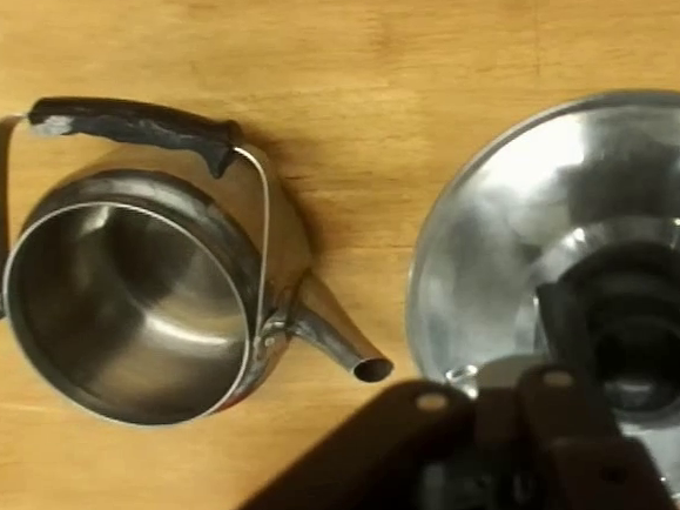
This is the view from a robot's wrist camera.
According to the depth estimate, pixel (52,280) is 39.7 cm from the camera.
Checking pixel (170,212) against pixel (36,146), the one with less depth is pixel (170,212).
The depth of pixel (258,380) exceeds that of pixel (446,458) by 26.0 cm.
